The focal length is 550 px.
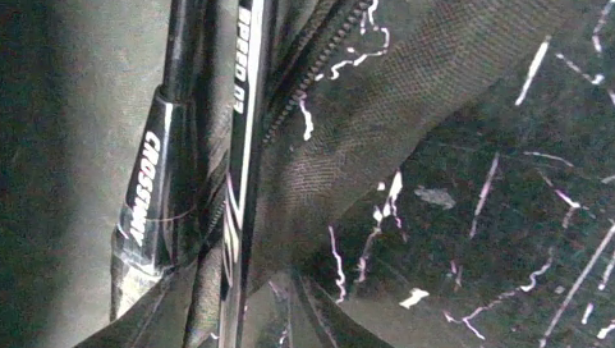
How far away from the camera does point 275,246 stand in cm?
14.8

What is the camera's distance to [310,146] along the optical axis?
4.94 inches

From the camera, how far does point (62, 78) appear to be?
15.9cm

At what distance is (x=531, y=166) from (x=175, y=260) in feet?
0.292

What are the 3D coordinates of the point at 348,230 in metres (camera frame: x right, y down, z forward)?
(0.009, 0.014, 0.132)

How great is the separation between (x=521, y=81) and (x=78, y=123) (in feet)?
0.410

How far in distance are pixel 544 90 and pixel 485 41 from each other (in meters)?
0.012

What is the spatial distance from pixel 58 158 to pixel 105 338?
10.4 cm

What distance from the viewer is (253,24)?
111 millimetres

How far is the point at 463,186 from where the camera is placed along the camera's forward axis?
111 mm

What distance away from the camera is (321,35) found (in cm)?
11.1

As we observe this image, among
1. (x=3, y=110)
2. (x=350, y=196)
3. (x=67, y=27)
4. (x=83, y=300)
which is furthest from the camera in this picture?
(x=83, y=300)

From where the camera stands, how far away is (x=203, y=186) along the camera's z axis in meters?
0.142

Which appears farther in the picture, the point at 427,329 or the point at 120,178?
the point at 120,178

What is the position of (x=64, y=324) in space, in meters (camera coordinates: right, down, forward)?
(-0.100, 0.062, 0.214)

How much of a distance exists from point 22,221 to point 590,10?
19.0cm

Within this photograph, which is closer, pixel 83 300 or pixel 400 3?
pixel 400 3

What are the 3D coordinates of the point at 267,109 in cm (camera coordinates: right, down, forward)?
(-0.9, -1.4, 12.2)

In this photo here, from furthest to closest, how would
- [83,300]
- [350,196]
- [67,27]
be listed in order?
[83,300] → [67,27] → [350,196]

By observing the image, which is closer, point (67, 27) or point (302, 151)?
point (302, 151)

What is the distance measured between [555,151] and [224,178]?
3.01 inches

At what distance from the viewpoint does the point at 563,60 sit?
9.1cm

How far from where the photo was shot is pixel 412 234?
4.82 inches
